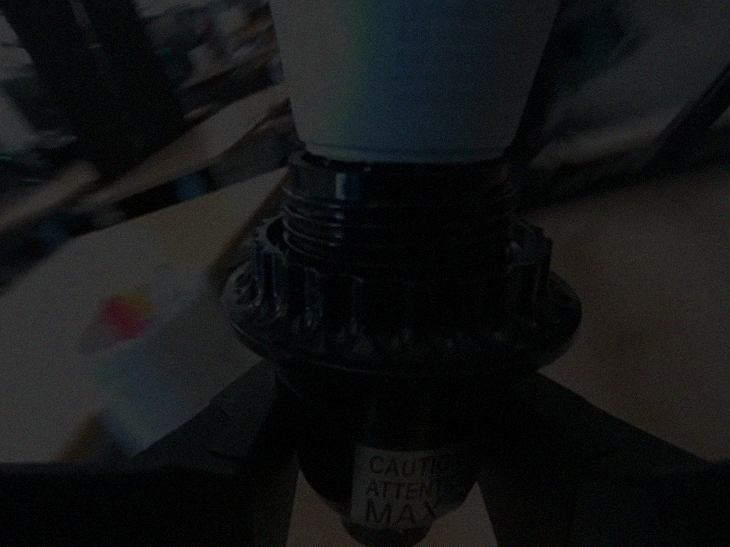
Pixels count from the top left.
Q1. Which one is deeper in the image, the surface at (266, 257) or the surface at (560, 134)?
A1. the surface at (560, 134)

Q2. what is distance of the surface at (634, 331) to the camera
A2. about 34.8cm

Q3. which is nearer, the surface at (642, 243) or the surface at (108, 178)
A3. the surface at (642, 243)

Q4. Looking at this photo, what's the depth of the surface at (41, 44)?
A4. about 209.9cm

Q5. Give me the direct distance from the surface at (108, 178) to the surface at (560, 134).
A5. about 233.2cm

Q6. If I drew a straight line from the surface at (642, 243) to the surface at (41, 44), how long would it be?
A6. about 255.4cm

